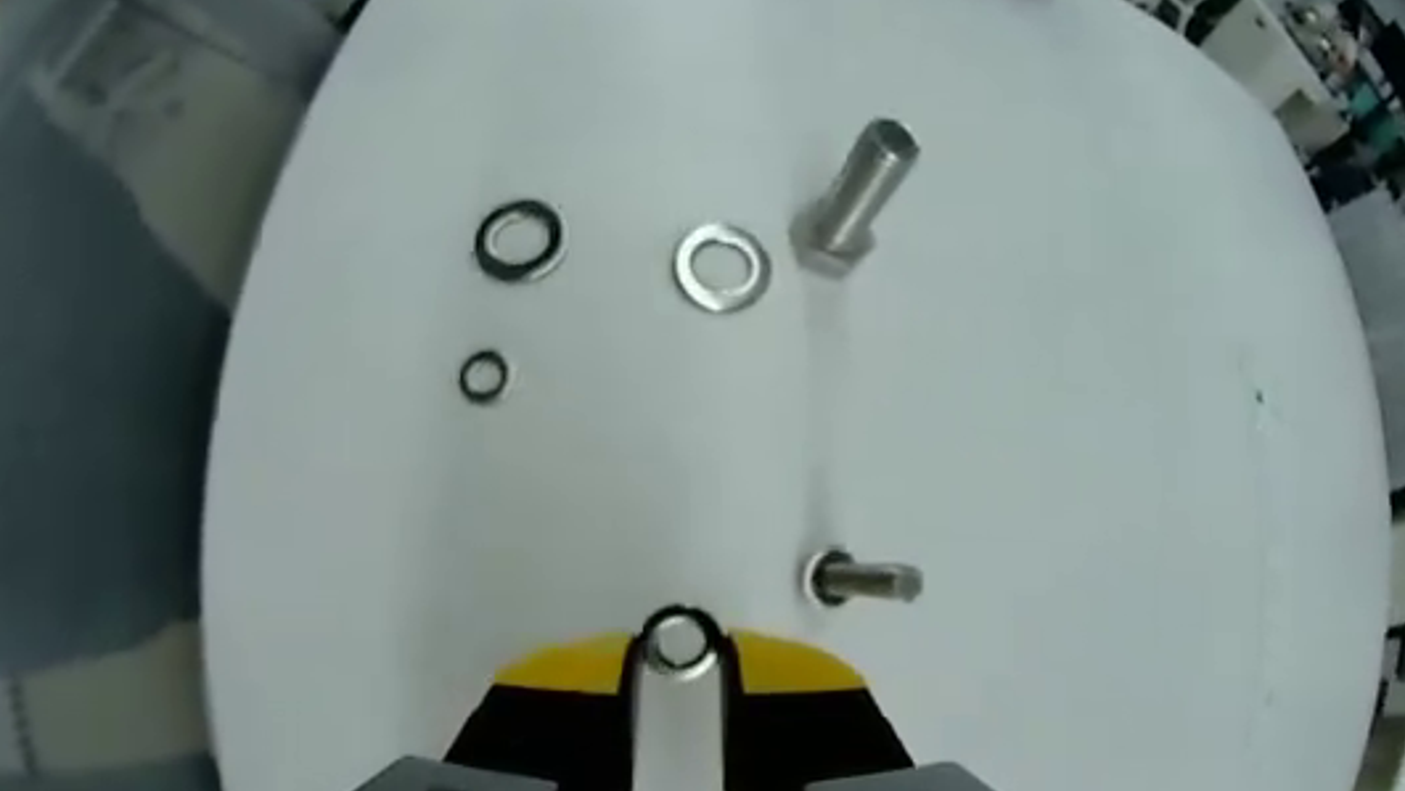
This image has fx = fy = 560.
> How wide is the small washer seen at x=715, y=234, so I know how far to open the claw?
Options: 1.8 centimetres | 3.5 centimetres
3.5 centimetres
